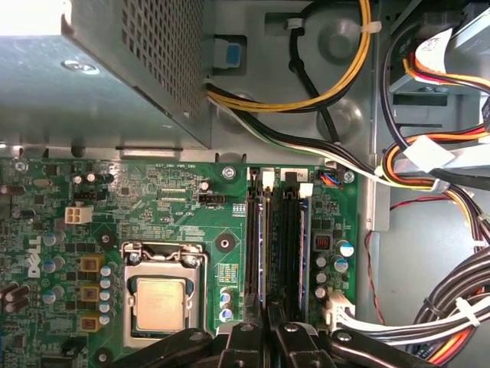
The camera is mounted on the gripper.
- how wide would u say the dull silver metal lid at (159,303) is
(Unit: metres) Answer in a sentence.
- Edge to edge, the dull silver metal lid at (159,303) spans 0.032 m.
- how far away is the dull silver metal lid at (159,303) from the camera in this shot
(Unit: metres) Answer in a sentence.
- The camera sees the dull silver metal lid at (159,303) at a depth of 0.182 m.
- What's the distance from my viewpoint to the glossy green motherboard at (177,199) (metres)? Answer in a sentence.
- The z-distance from the camera to the glossy green motherboard at (177,199) is 0.187 m.
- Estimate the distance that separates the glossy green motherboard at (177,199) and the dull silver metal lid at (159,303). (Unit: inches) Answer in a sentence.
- The distance from the glossy green motherboard at (177,199) to the dull silver metal lid at (159,303) is 2.5 in.
